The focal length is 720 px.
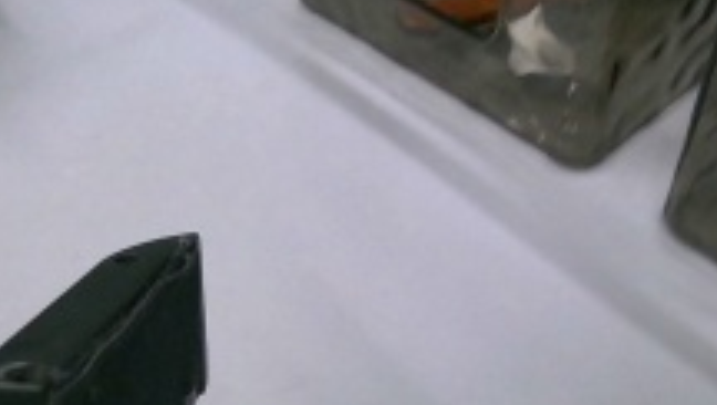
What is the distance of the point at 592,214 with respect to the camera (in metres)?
0.20

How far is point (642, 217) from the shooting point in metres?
0.20

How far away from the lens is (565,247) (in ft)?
0.65

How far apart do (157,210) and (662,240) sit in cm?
15.1

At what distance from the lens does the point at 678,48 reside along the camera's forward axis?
211 mm

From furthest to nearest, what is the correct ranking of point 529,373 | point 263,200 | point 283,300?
point 263,200 > point 283,300 > point 529,373

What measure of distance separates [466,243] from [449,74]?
0.07m

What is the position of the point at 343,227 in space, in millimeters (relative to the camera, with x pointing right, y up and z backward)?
(-4, -7, -214)

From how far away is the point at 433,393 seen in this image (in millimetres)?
174

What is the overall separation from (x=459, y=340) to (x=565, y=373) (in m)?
0.03

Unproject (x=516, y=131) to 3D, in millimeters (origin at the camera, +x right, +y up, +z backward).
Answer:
(51, 23, -227)

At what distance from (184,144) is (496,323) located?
0.12 m

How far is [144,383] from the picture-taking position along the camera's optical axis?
7.9cm

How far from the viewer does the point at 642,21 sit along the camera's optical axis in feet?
0.61

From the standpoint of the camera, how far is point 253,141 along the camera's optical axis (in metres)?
0.24

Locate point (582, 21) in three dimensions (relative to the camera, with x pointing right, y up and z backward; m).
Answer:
(0.058, 0.046, -0.182)

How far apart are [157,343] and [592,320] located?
0.13 metres

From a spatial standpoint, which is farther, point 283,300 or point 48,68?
point 48,68

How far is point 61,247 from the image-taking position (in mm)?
223

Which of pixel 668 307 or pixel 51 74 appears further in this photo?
pixel 51 74

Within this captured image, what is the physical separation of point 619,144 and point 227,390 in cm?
13.6

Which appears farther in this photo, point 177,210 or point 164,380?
point 177,210

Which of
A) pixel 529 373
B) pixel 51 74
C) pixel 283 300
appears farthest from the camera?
pixel 51 74
